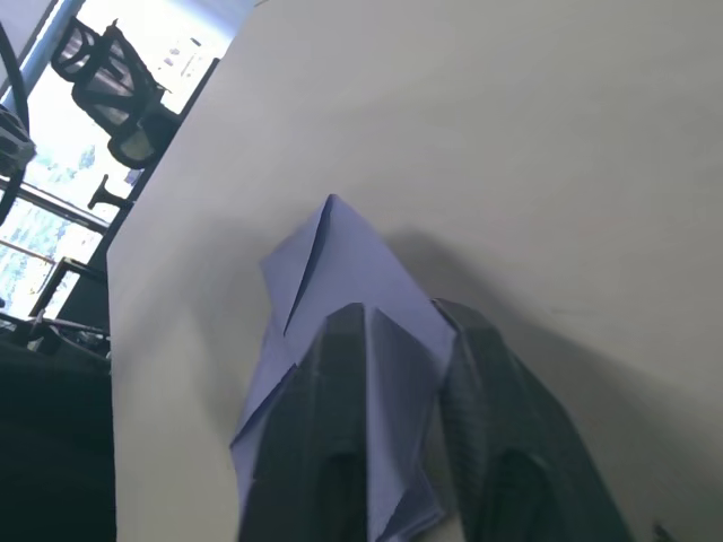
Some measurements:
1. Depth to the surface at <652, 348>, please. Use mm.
It's about 83 mm away.
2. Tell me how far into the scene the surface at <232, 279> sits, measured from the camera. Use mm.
248 mm.
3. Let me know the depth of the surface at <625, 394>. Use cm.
Estimated at 8.3 cm.
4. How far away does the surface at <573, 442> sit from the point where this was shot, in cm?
About 6.3 cm.
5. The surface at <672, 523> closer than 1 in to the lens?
nope
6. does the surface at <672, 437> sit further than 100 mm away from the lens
nope
